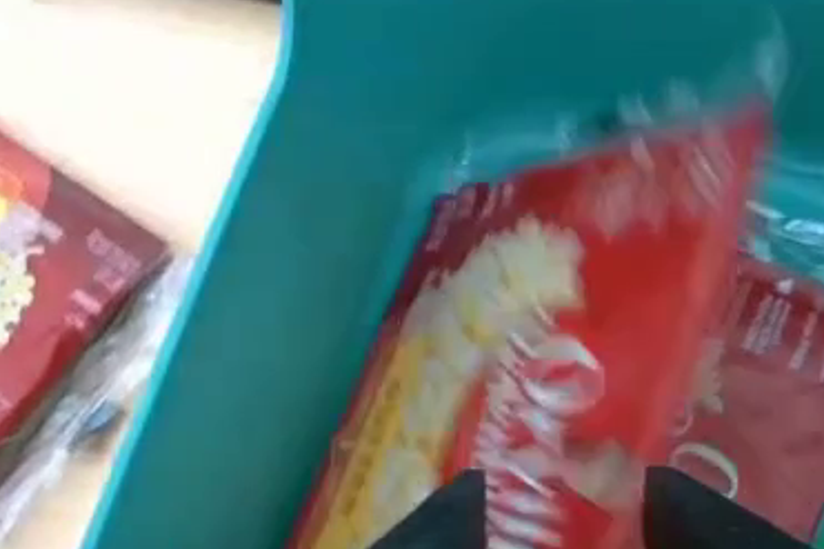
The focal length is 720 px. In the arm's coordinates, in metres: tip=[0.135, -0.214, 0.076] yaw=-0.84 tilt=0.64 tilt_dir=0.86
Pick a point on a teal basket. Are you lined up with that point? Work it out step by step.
Teal basket: at (201, 414)
Going straight down, the gripper lands at: (562, 527)
Error right in the image: about -0.068 m
Error up in the image: about 0.018 m
Image right, in the arm's axes = (cos(yaw), sin(yaw)) = (cos(-0.84), sin(-0.84)) = (0.667, -0.745)
Image up, in the arm's axes = (-sin(yaw), cos(yaw)) = (0.745, 0.667)
Move = error right * image right + error up * image up = -0.068 * (0.667, -0.745) + 0.018 * (0.745, 0.667) = (-0.032, 0.063) m
Target = tip + move = (0.135, -0.214) + (-0.032, 0.063) = (0.103, -0.151) m
Distance to move = sqrt((-0.032)^2 + 0.063^2) = 0.071 m
Lined up (within 0.02 m)? 0.071 >= 0.02, so no
